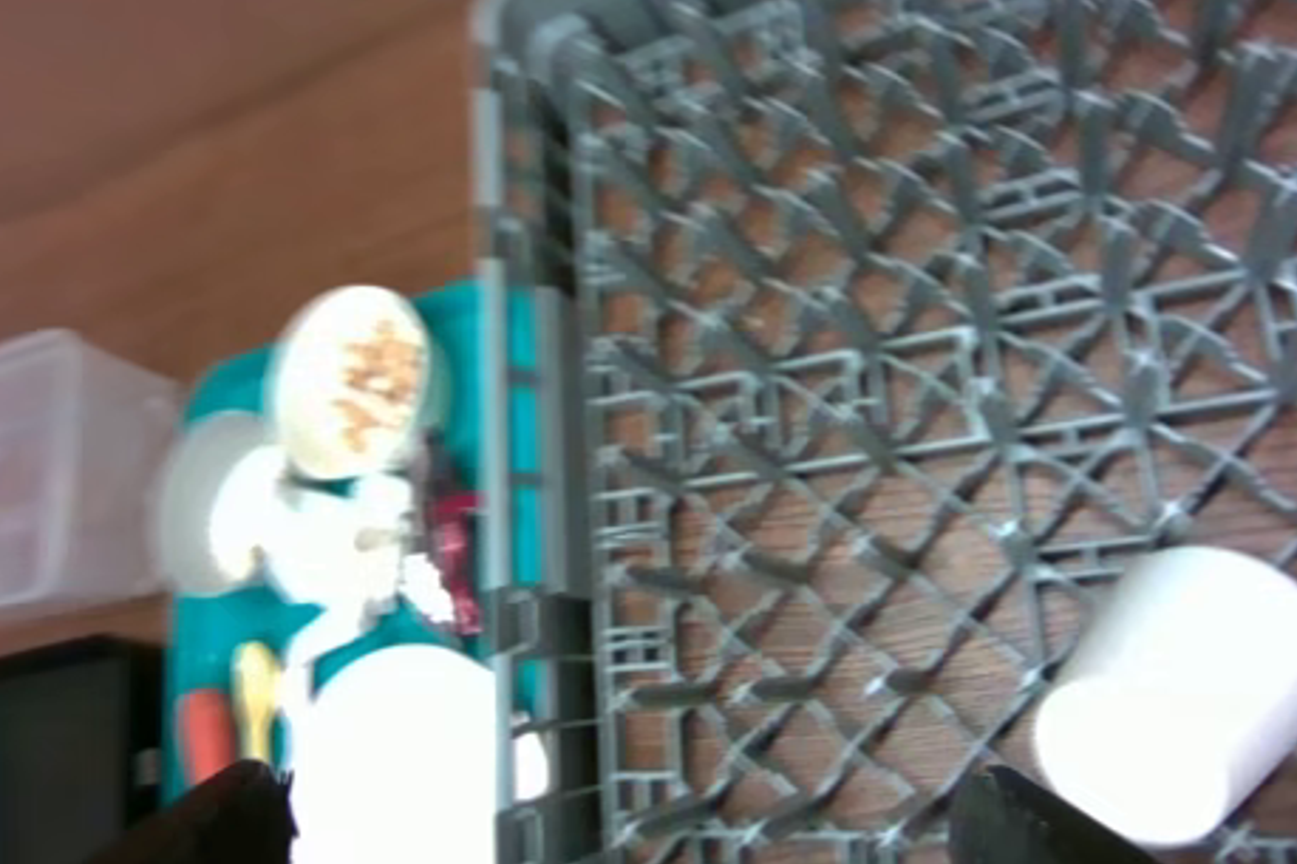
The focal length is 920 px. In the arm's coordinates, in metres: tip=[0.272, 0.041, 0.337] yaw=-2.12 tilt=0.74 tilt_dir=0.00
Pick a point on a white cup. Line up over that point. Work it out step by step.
White cup: at (1202, 678)
Going straight down, the gripper lands at: (960, 683)
Error right in the picture ≈ 0.080 m
Error up in the picture ≈ 0.007 m
Picture right, in the arm's axes = (cos(yaw), sin(yaw)) = (cos(-2.12), sin(-2.12)) = (-0.522, -0.853)
Picture up, in the arm's axes = (-sin(yaw), cos(yaw)) = (0.853, -0.522)
Move = error right * picture right + error up * picture up = 0.080 * (-0.522, -0.853) + 0.007 * (0.853, -0.522) = (-0.036, -0.072) m
Goal = tip + move = (0.272, 0.041) + (-0.036, -0.072) = (0.236, -0.031) m
Distance to move = sqrt((-0.036)^2 + (-0.072)^2) = 0.080 m
Already lined up (within 0.02 m)? 0.080 >= 0.02, so no
